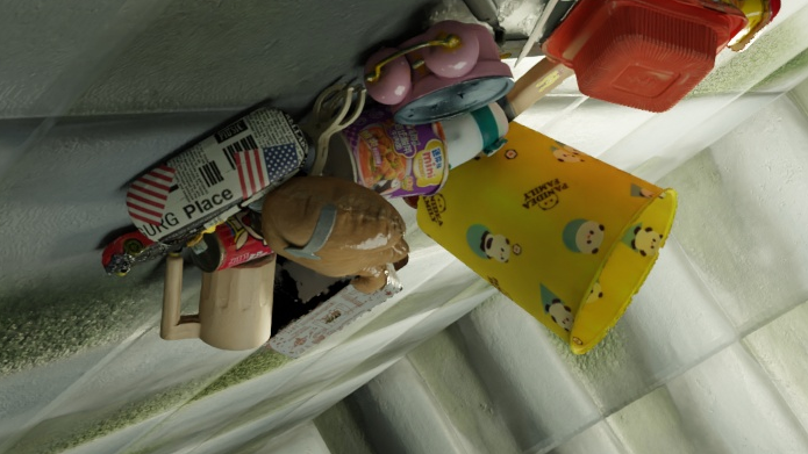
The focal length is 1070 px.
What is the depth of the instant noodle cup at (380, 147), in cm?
106.6
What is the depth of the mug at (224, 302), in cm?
118.4
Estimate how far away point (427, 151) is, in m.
1.171
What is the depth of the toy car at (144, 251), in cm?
103.3
